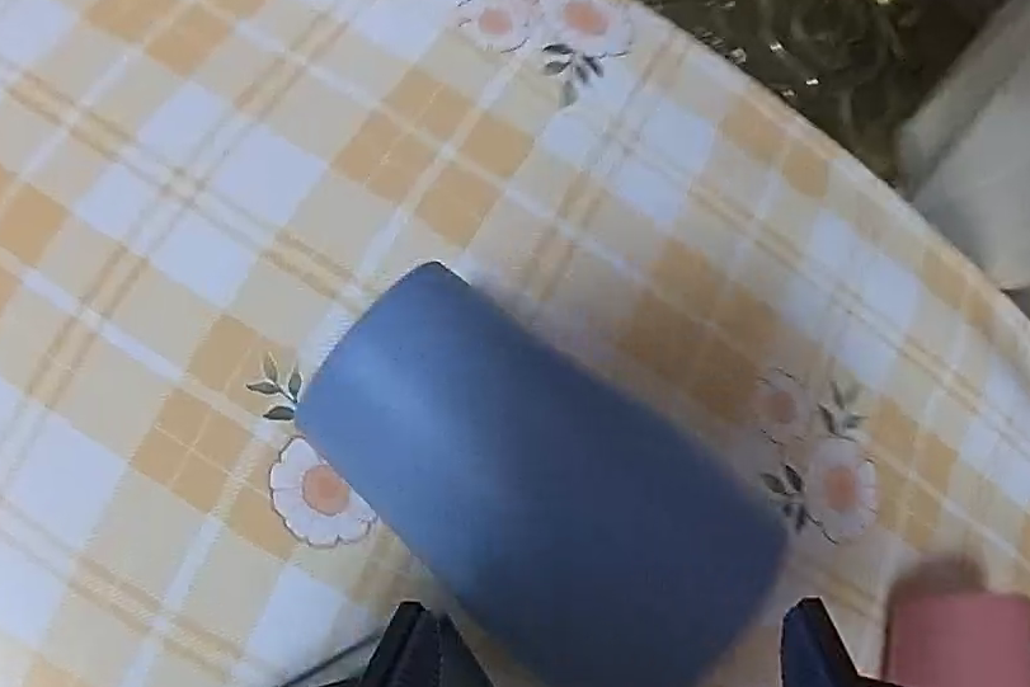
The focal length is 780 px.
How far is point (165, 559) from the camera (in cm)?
17.5
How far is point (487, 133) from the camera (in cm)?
24.3
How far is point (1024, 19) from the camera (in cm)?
25.6
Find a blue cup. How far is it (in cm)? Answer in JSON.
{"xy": [574, 518], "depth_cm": 15.9}
